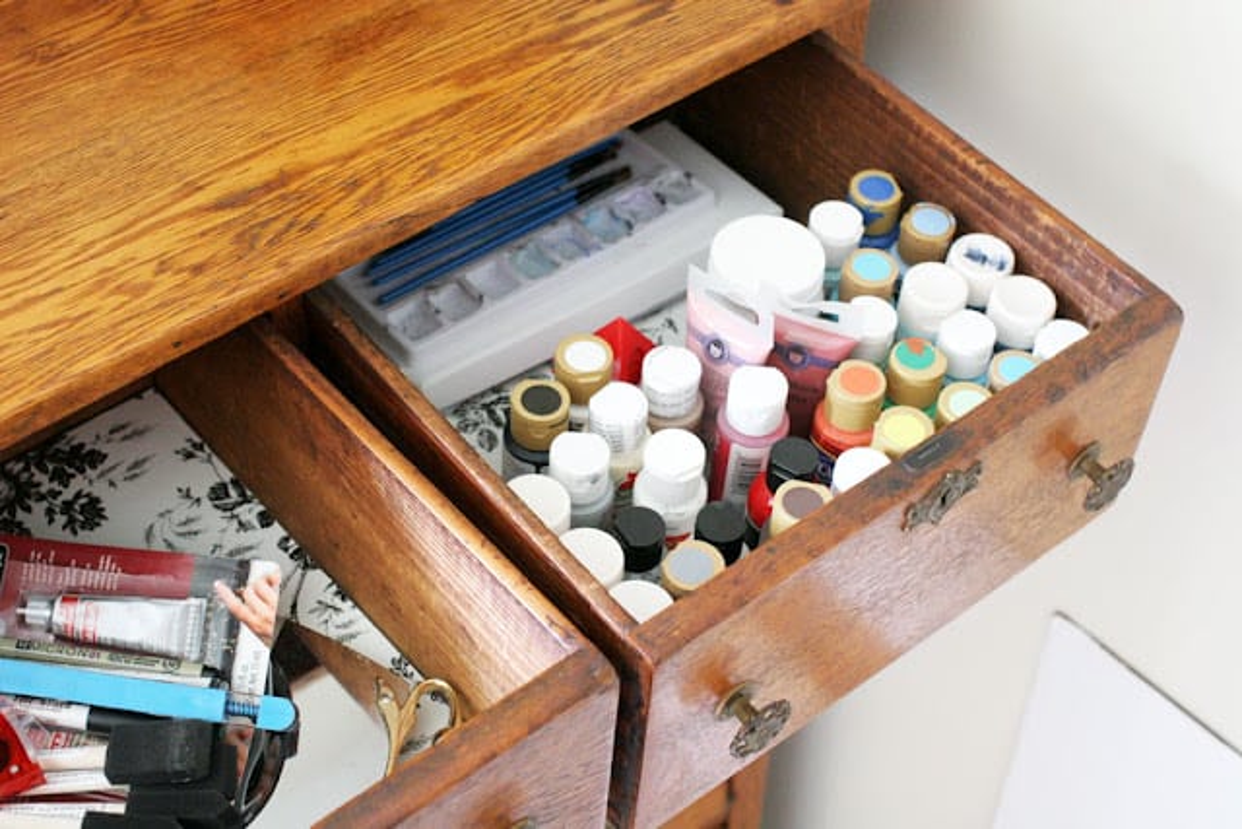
Estimate the distance between the camera and the pink paint bottle at (x=748, y=430). Answer in metres. Digits only.
1.30
In three-dimensional space, how far apart are the metal drawer handle at (x=751, y=719) and the metal bracket on drawer at (x=942, y=496) (metres)? Digits only.
0.13
Quick check: how far is the white bottle cap at (x=769, y=257) from the pink paint bottle at (x=748, y=430) (metres)? Digits only.
0.10
From this vantage point, how far off is the metal bracket on drawer (metres)? Digits only.
1.23
Along the viewing direction, how far away is the metal drawer handle at (x=751, y=719) (metres)? Digits only.
1.25
